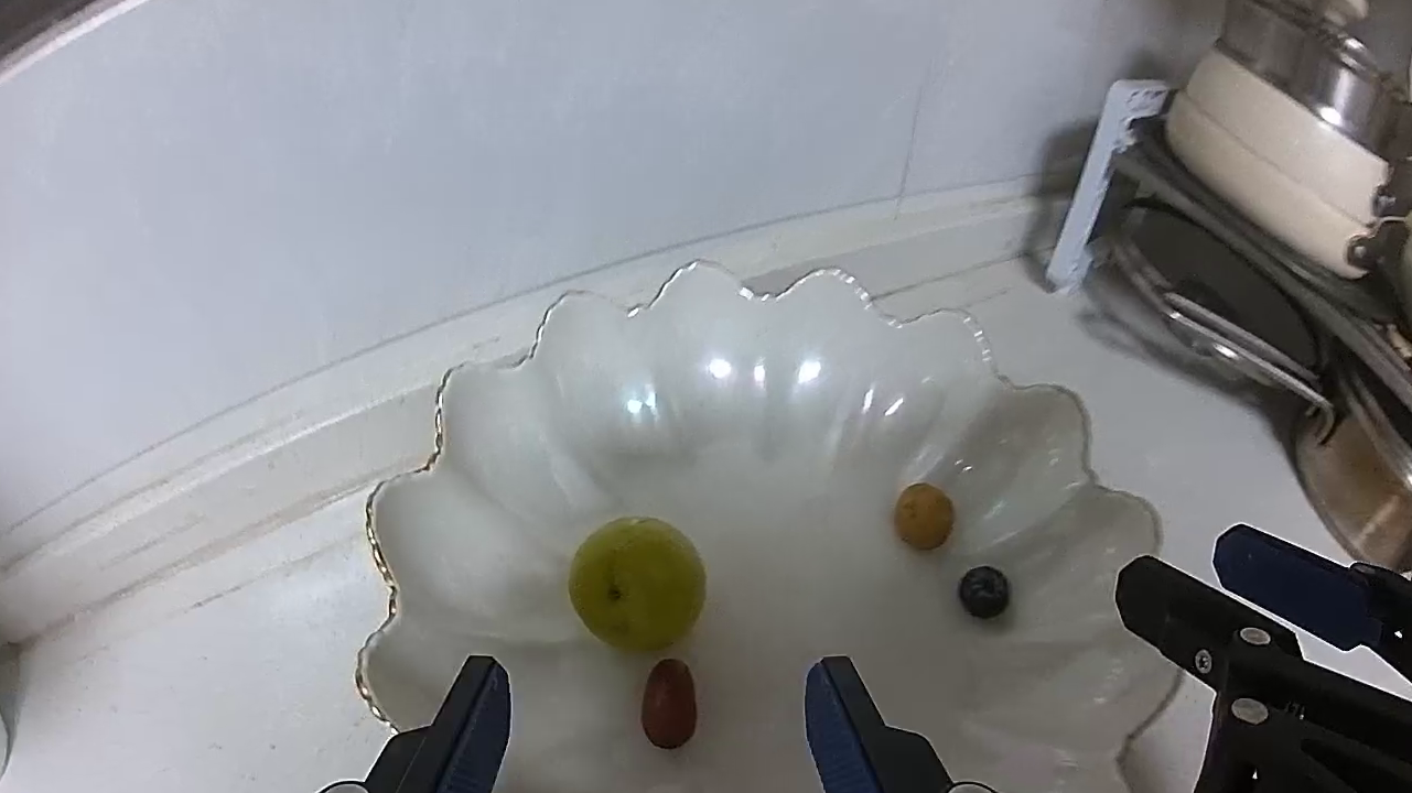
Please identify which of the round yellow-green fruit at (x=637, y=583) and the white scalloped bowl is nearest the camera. The round yellow-green fruit.
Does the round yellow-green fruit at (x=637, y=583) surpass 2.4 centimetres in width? Yes.
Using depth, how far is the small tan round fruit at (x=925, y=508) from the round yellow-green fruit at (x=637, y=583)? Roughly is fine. 13 centimetres.
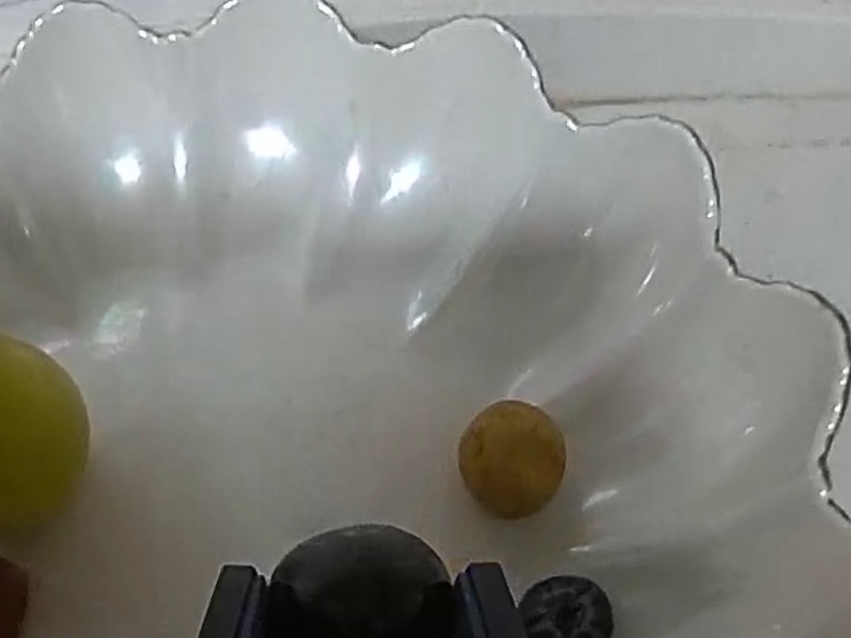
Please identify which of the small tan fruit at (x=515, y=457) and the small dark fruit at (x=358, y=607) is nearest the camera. The small dark fruit.
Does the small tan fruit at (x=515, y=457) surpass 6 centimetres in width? No.
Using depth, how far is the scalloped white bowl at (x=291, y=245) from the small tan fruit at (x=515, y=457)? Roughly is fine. 9 centimetres.
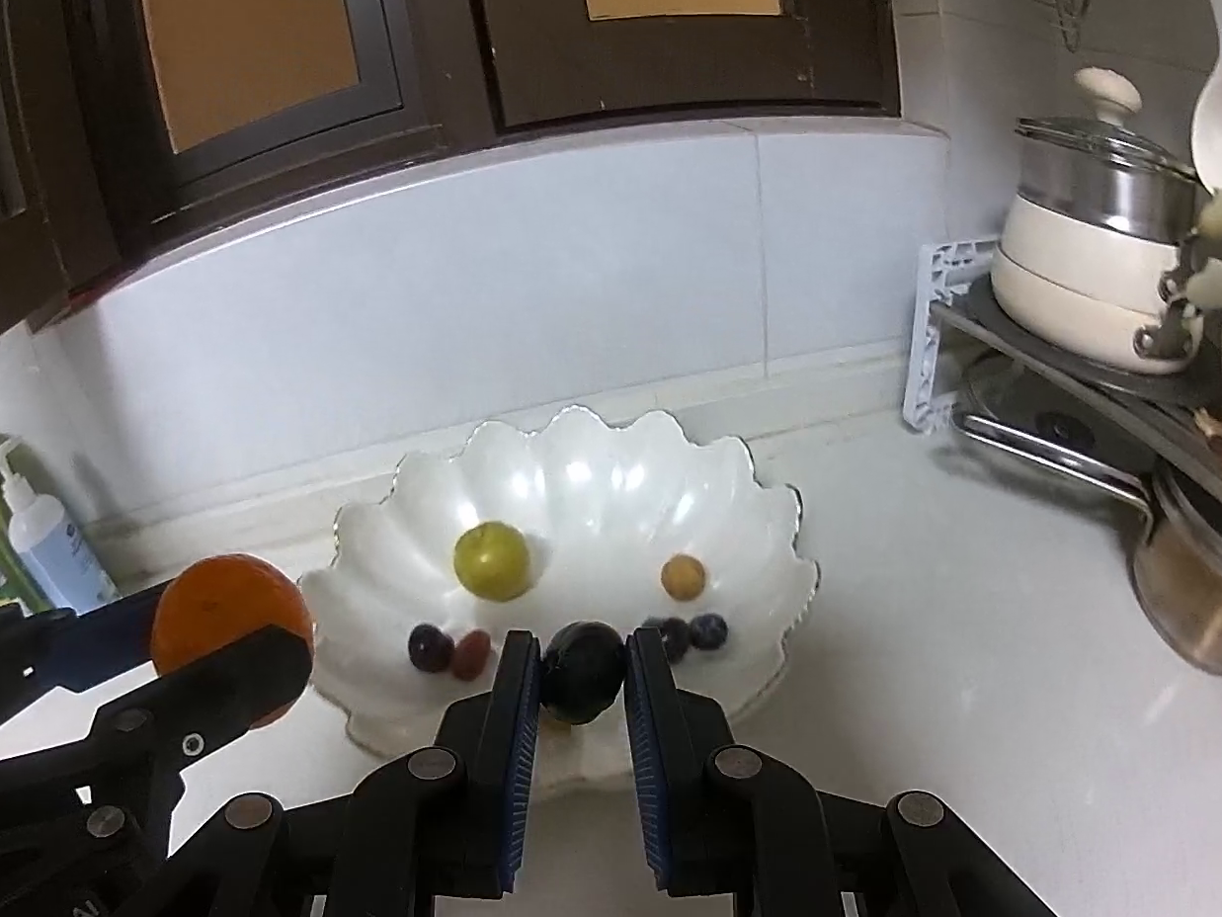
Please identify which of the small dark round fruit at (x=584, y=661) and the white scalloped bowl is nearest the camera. The small dark round fruit.
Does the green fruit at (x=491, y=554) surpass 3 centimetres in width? Yes.
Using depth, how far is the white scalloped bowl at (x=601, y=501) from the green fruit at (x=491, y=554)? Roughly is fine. 10 centimetres.
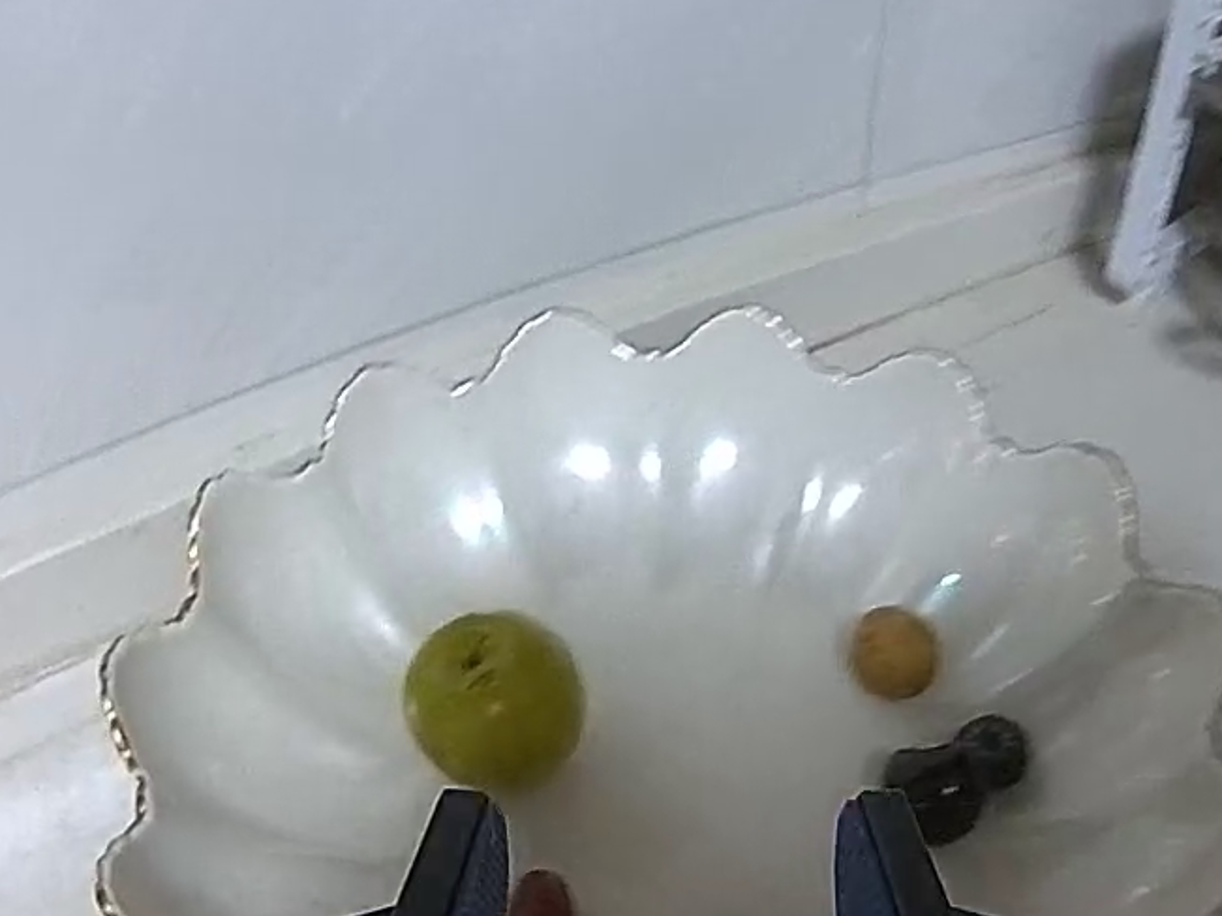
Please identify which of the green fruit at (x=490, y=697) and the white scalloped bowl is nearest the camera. The green fruit.
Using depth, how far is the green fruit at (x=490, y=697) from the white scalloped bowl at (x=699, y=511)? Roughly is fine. 11 centimetres.
